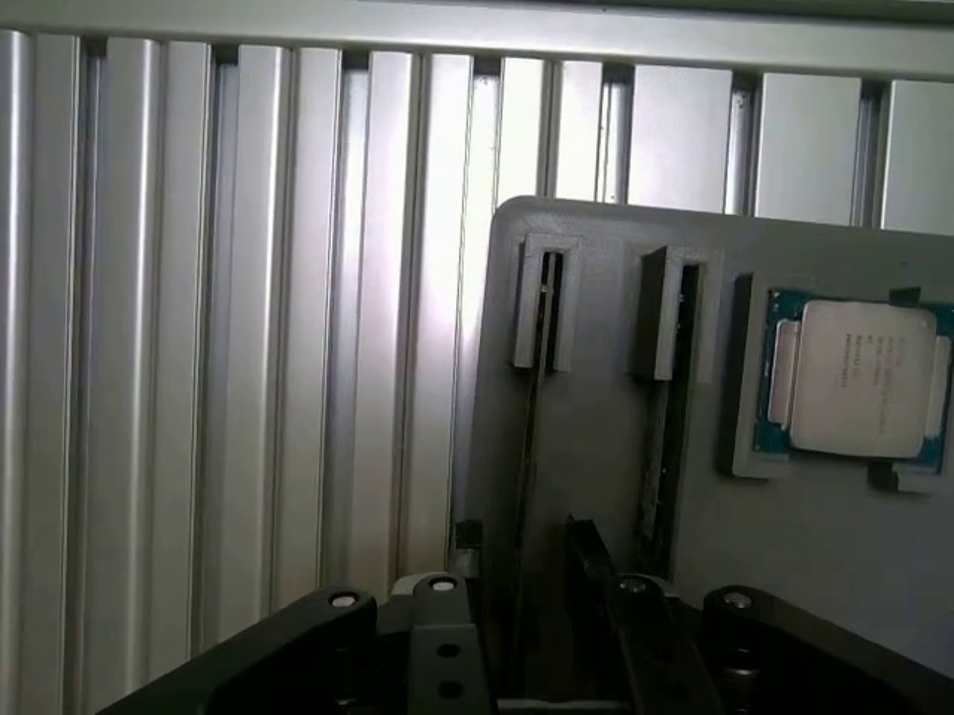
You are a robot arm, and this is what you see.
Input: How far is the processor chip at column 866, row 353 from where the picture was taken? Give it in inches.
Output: About 6.3 in
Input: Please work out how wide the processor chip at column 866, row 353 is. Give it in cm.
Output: About 3.9 cm
